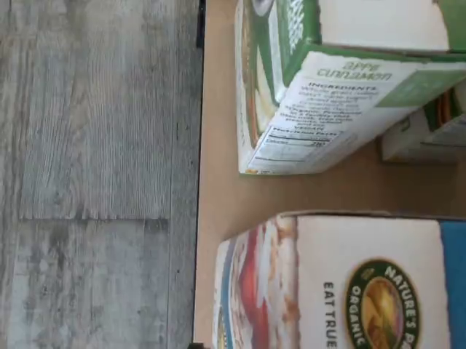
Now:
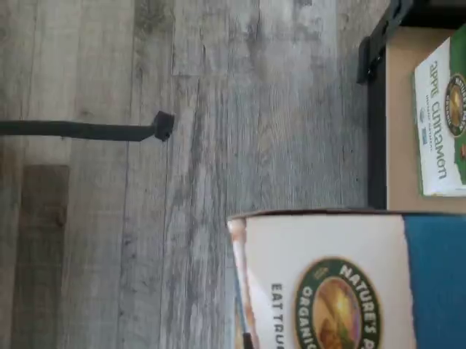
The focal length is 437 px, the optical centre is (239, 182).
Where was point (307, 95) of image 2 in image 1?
[136, 60]
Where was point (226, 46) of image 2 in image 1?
[38, 0]
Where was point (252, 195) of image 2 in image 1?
[57, 181]
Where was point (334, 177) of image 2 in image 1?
[164, 159]
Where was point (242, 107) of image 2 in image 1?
[52, 72]
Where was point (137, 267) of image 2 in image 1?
out of view
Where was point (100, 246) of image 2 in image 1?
out of view
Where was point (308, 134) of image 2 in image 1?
[134, 106]
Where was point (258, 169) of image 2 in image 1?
[67, 149]
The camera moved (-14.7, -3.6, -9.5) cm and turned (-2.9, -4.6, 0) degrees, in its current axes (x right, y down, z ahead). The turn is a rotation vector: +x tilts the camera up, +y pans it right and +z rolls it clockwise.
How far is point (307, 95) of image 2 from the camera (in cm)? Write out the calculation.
Same point in image 1: (136, 60)
Lens distortion: small
Corrected for the turn = (136, 60) rotated by (2.9, 4.6, 0) degrees = (171, 38)
Shift in x = 171 - 307 = -136 px
Pixels from centre = 171 - 239 = -68 px
Depth = (focal length * move right - pixels from centre * move ahead) / shift = (437 * (-14.7) - (-68) * (-9.5)) / (-136) = (-6423.9 - 646) / (-136) = -7069.9 / (-136) = 52.0 cm
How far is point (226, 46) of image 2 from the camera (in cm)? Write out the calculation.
Same point in image 1: (38, 0)
Lens distortion: small
Corrected for the turn = (38, 0) rotated by (2.9, 4.6, 0) degrees = (75, -20)
Shift in x = 75 - 226 = -151 px
Pixels from centre = 75 - 239 = -164 px
Depth = (focal length * move right - pixels from centre * move ahead) / shift = (437 * (-14.7) - (-164) * (-9.5)) / (-151) = (-6423.9 - 1558) / (-151) = -7981.9 / (-151) = 52.9 cm
